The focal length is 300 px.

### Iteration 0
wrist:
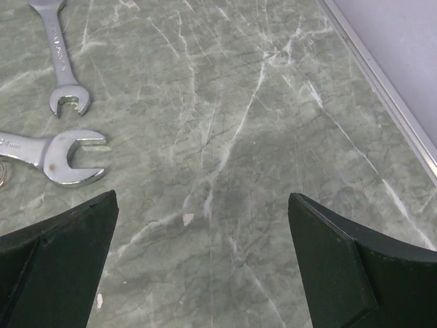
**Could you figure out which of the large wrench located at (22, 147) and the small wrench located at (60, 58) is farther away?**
In terms of distance to the camera, between the large wrench located at (22, 147) and the small wrench located at (60, 58) the larger belongs to the small wrench.

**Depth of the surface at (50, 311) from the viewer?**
The surface at (50, 311) is at a depth of 9 cm.


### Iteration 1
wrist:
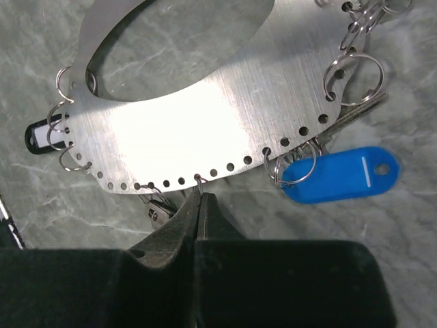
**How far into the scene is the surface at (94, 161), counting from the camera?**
The surface at (94, 161) has a depth from the camera of 18 cm.

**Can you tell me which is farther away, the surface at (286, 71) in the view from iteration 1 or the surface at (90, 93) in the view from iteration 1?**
As for the surface at (286, 71) in the view from iteration 1 and the surface at (90, 93) in the view from iteration 1, the farther away is the surface at (90, 93) in the view from iteration 1.


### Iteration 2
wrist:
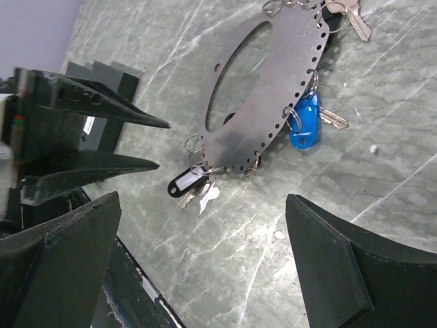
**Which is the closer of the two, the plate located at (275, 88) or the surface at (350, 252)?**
Looking at the plate located at (275, 88) and the surface at (350, 252), what sits nearer the lens is the surface at (350, 252).

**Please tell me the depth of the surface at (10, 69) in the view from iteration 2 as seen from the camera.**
The surface at (10, 69) in the view from iteration 2 is at a depth of 56 cm.


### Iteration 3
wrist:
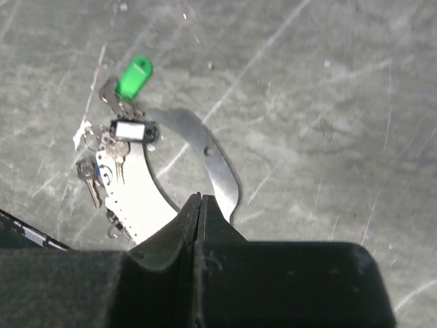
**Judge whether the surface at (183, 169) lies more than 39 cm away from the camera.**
no

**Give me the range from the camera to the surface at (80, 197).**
The depth at the surface at (80, 197) is 31 cm.


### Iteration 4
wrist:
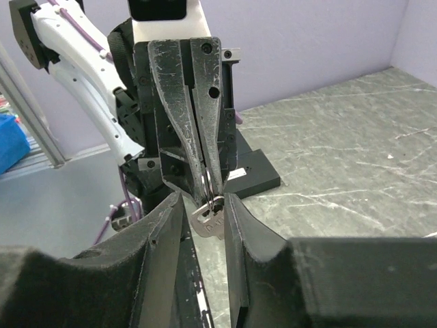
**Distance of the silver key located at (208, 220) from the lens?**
The range from the camera to the silver key located at (208, 220) is 16 cm.

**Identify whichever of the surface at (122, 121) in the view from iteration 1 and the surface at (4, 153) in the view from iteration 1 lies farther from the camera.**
Between the surface at (4, 153) in the view from iteration 1 and the surface at (122, 121) in the view from iteration 1, the one that lies farther from the camera is the surface at (4, 153) in the view from iteration 1.

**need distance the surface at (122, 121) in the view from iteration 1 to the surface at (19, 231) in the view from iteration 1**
The distance separating the surface at (122, 121) in the view from iteration 1 and the surface at (19, 231) in the view from iteration 1 is roughly 15 cm.

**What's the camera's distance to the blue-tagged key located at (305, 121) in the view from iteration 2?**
The blue-tagged key located at (305, 121) in the view from iteration 2 appears at a camera distance of 23 cm.

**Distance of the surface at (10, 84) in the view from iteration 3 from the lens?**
The distance between the lens and the surface at (10, 84) in the view from iteration 3 is 33 cm.

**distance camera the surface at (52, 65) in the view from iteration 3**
Seen from the camera, the surface at (52, 65) in the view from iteration 3 lies at a depth of 31 cm.

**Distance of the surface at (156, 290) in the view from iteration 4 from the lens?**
Seen from the camera, the surface at (156, 290) in the view from iteration 4 lies at a depth of 9 cm.

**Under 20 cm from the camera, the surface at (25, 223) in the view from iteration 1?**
no

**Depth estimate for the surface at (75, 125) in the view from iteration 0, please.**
The photo places the surface at (75, 125) in the view from iteration 0 at a depth of 24 cm.

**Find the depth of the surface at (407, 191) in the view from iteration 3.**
In camera coordinates, the surface at (407, 191) in the view from iteration 3 has a depth of 23 cm.

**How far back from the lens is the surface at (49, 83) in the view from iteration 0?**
The camera sees the surface at (49, 83) in the view from iteration 0 at a depth of 26 cm.

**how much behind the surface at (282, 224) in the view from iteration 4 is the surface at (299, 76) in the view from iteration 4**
The depth gap between the surface at (282, 224) in the view from iteration 4 and the farther surface at (299, 76) in the view from iteration 4 is 32 cm.

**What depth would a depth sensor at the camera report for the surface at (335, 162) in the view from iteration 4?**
The camera is separated from the surface at (335, 162) in the view from iteration 4 by 62 cm.

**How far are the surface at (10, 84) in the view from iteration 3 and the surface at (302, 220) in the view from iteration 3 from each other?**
The real-world distance between the surface at (10, 84) in the view from iteration 3 and the surface at (302, 220) in the view from iteration 3 is approximately 35 cm.

